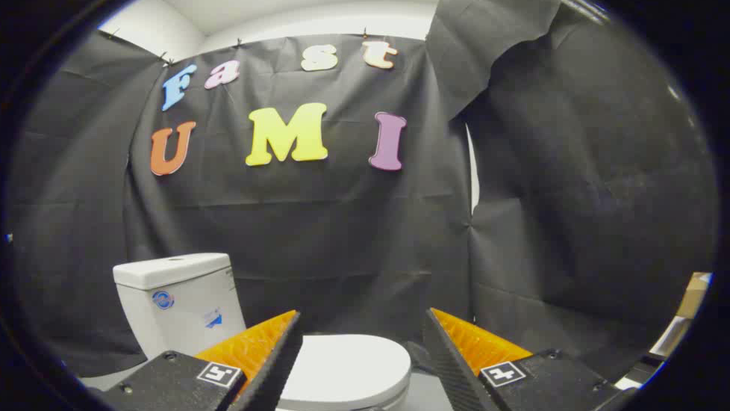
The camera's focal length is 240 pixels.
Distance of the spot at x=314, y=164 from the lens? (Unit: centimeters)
104.5 cm or so.
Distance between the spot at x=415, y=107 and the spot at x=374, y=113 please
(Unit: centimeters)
Roughly 20.7 cm.
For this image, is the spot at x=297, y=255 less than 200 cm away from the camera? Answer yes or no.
yes
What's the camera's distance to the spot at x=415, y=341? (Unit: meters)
0.972 m from the camera.
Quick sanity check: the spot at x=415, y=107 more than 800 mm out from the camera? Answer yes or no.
yes
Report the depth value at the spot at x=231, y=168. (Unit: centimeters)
Roughly 99.3 cm.
